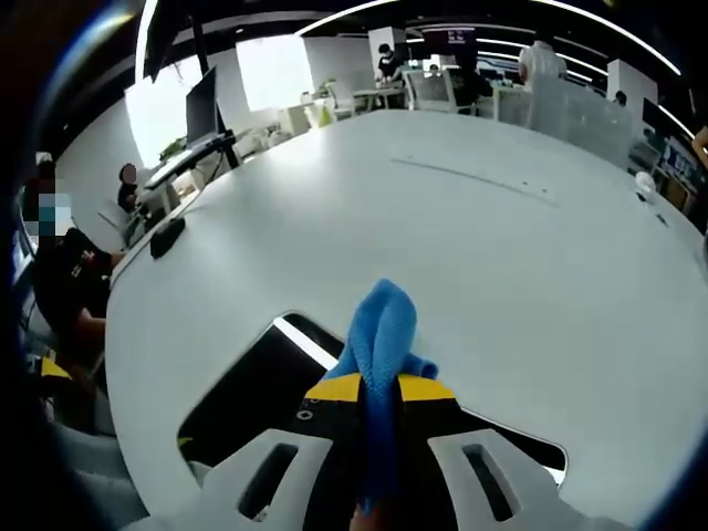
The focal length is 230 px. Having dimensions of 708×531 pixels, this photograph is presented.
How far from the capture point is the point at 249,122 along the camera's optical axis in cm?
347.3

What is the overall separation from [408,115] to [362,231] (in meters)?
0.73

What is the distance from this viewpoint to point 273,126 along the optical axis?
12.511ft

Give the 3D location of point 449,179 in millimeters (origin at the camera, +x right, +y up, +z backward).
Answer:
(114, 129, -298)

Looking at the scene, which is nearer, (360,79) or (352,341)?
(352,341)

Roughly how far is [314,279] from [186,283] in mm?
178

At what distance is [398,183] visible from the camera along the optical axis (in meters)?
0.30

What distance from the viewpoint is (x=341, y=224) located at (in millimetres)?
250

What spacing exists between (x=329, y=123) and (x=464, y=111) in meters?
2.35

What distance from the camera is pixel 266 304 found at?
18.4cm

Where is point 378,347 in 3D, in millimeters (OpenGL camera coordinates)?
(5, -38, -111)

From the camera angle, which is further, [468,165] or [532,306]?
[468,165]

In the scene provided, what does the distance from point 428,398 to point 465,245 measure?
159 millimetres

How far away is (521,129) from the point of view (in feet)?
1.86

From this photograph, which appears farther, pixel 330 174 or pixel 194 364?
pixel 330 174

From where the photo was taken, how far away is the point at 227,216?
0.32 meters

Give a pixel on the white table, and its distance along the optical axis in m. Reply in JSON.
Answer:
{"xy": [498, 254], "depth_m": 0.189}

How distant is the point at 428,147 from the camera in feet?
1.34

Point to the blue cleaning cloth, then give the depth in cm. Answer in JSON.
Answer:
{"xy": [379, 332], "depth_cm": 11.7}

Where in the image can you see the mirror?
(249, 387)
